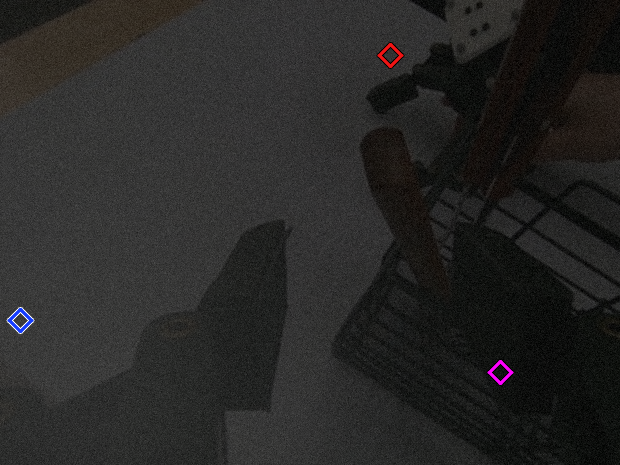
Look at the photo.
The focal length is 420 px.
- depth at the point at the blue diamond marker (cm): 24.2
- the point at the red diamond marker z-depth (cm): 41.3
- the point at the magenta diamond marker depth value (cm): 7.8
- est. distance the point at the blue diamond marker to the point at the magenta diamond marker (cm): 25.7
